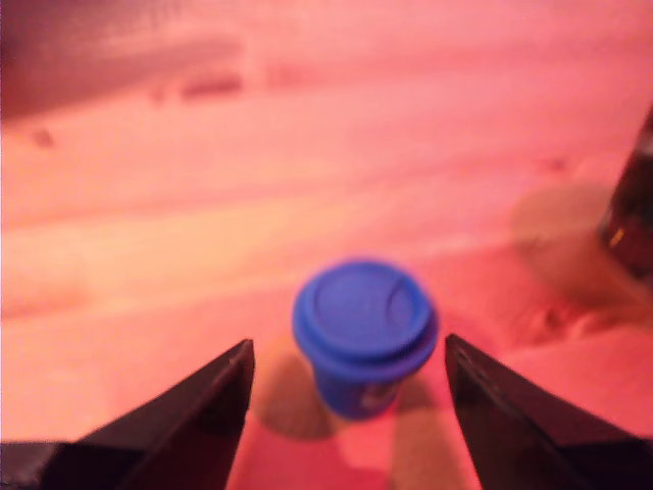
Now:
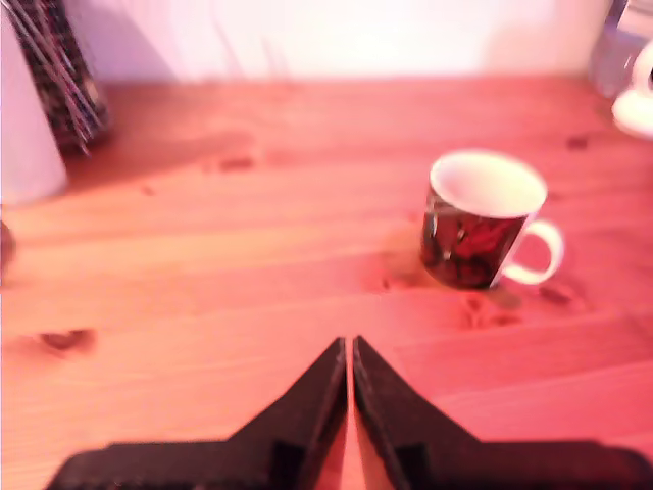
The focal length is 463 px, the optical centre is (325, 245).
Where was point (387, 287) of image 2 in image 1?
[555, 327]
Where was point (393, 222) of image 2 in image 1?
[520, 178]
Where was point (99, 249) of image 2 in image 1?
out of view
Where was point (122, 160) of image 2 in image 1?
[8, 90]
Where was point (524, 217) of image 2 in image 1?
out of view
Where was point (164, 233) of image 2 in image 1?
[62, 223]
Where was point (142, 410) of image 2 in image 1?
out of view
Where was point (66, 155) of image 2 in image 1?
out of view
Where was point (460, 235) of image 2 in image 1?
out of view
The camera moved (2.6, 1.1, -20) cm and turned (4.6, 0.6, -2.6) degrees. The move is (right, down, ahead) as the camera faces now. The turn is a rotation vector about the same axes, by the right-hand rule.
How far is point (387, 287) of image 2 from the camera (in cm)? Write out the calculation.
In image 1: (555, 327)
Lens distortion: small
Corrected for the turn = (555, 327) rotated by (-4.6, -0.6, 2.6) degrees = (548, 376)
Disparity in x = 548 - 387 = 161 px
Pixels from centre = 548 - 325 = 223 px
Depth = (focal length × move right - pixels from centre × move ahead) / disparity = (463 × 2.6 - 223 × (-20)) / 161 = (1203.8 - (-4460)) / 161 = 5663.8 / 161 = 35.2 cm
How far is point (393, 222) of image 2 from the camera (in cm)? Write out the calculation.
In image 1: (520, 178)
Lens distortion: small
Corrected for the turn = (520, 178) rotated by (-4.6, -0.6, 2.6) degrees = (515, 224)
Disparity in x = 515 - 393 = 122 px
Pixels from centre = 515 - 325 = 190 px
Depth = (focal length × move right - pixels from centre × move ahead) / disparity = (463 × 2.6 - 190 × (-20)) / 122 = (1203.8 - (-3800)) / 122 = 5003.8 / 122 = 41.0 cm
